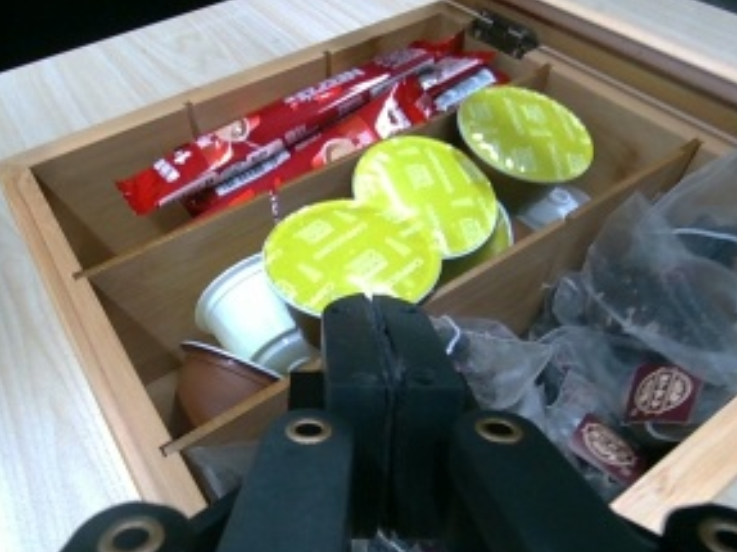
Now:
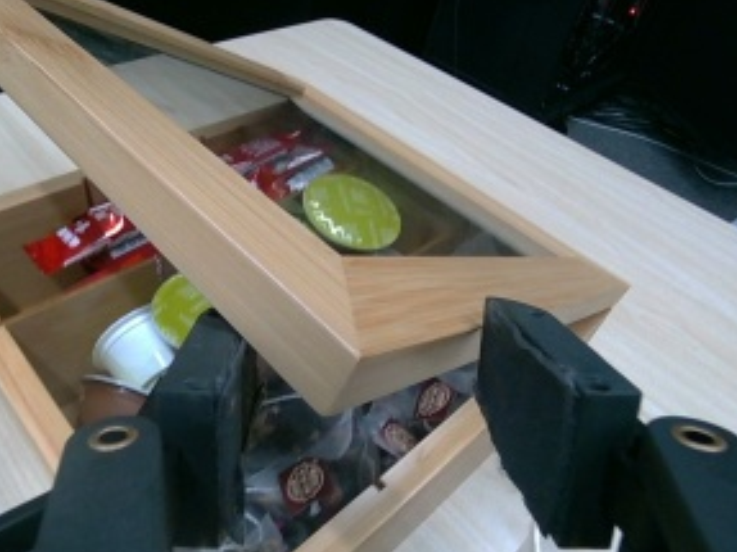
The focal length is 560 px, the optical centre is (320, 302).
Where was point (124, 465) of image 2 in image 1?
on the gripper
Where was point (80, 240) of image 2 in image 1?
[180, 172]
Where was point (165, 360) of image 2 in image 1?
[282, 324]
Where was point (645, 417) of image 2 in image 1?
out of view
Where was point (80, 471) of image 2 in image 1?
on the gripper
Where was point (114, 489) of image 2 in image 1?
on the gripper
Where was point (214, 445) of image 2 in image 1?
on the gripper
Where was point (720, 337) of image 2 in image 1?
out of view
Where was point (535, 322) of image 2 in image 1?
on the gripper
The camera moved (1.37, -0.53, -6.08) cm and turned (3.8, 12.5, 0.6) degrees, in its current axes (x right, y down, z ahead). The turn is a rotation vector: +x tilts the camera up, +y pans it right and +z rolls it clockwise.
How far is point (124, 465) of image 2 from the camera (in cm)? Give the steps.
Match in image 1: it moves with the camera, so can't triangulate
Estimated depth ≈ 6.1 cm
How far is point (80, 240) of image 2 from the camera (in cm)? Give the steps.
Match in image 1: (180, 172)
Lens distortion: small
Without the rotation = (180, 172) rotated by (-3.8, -12.5, -0.6) degrees = (42, 204)
Disparity in x = 42 - 80 = -38 px
Pixels from centre = 42 - 320 = -278 px
Depth = (focal length × move right - pixels from centre × move ahead) / disparity = (560 × 1.37 - (-278) × (-6.08)) / (-38) = (767.2 - 1690.24) / (-38) = -923.04 / (-38) = 24.3 cm
